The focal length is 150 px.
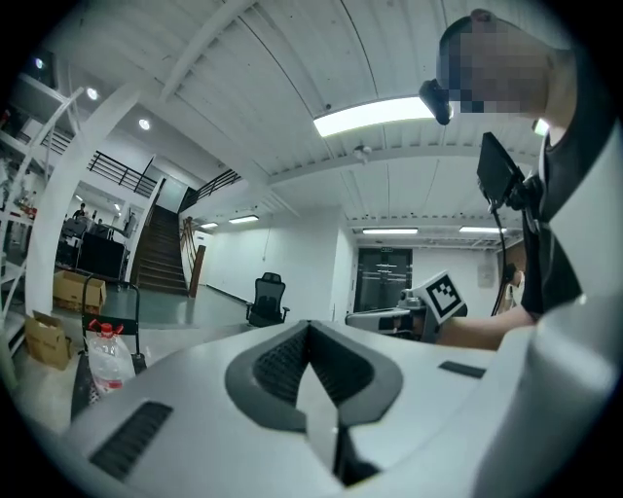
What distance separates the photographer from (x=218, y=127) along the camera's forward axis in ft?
4.898

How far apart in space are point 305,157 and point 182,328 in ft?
9.511

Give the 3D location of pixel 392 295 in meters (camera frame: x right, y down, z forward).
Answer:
(2.756, 1.564, 4.456)

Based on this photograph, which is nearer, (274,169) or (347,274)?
(274,169)

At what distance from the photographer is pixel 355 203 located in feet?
9.945

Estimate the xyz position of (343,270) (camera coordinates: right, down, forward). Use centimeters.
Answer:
(76.9, 52.6, 342.2)

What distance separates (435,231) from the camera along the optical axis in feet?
11.443

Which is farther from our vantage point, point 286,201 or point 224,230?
point 224,230

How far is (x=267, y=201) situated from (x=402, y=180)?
9.631 ft

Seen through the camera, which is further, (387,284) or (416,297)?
(387,284)

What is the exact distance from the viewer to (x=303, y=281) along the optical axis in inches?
121.82

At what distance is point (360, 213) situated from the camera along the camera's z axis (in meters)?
3.381

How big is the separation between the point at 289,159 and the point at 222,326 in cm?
276.8

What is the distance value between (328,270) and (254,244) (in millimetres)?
2398

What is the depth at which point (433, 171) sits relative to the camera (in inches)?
66.56

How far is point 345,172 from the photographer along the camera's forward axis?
2.189m

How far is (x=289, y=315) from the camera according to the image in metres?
3.019
